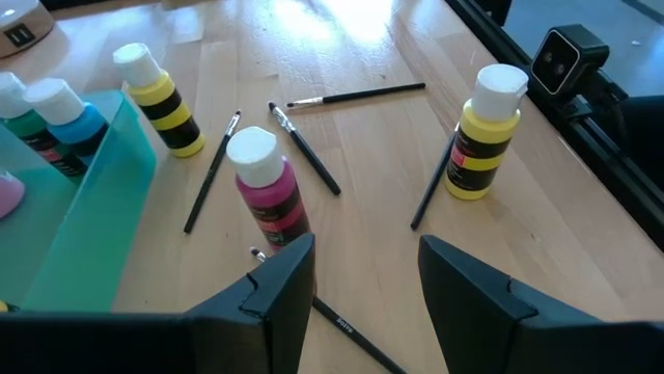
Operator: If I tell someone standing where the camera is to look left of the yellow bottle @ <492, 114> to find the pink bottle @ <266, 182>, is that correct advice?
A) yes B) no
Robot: A
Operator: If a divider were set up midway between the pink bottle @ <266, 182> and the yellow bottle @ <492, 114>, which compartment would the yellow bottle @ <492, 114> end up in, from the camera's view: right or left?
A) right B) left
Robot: A
